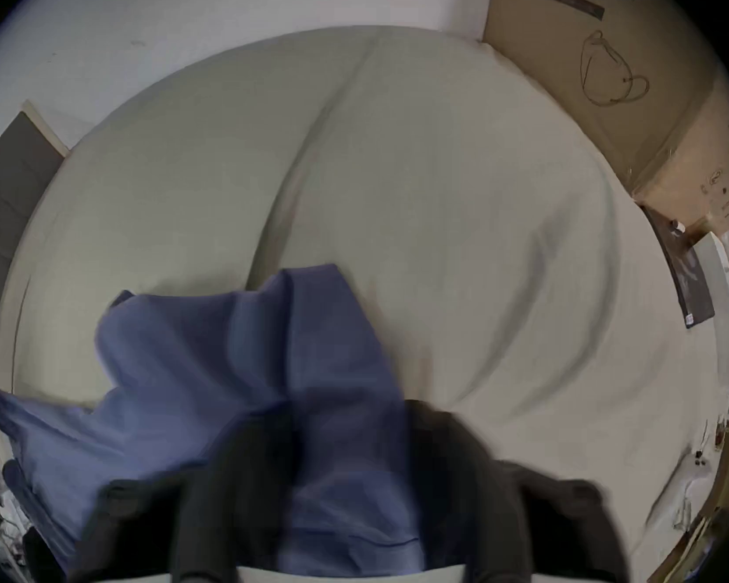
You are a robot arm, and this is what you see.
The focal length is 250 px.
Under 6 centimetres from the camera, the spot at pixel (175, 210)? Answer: No
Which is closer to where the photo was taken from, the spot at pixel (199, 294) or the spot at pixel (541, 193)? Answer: The spot at pixel (199, 294)
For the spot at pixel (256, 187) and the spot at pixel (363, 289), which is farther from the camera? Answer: The spot at pixel (256, 187)
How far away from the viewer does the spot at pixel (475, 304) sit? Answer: 11.8 centimetres
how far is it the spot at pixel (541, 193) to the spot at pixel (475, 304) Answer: 11.6 centimetres
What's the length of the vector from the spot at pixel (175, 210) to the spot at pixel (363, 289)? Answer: 15.5 centimetres
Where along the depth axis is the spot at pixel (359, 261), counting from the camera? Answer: 12.6 centimetres
